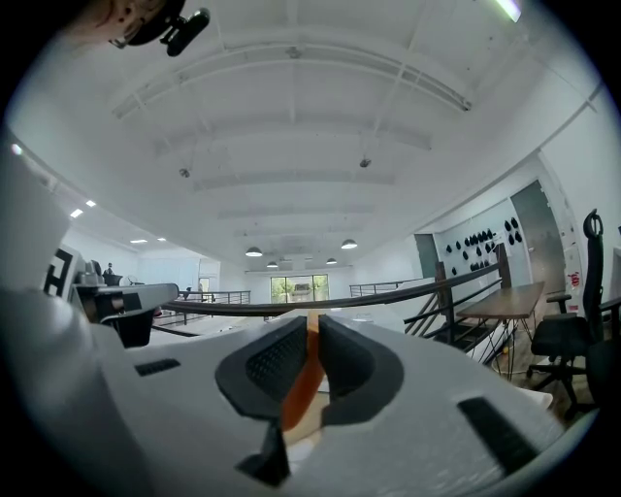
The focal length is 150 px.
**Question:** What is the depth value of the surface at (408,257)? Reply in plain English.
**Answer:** Close to 3.90 m.

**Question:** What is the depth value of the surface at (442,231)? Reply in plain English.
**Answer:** Close to 4.07 m.

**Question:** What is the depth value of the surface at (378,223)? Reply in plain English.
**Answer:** Close to 4.93 m.

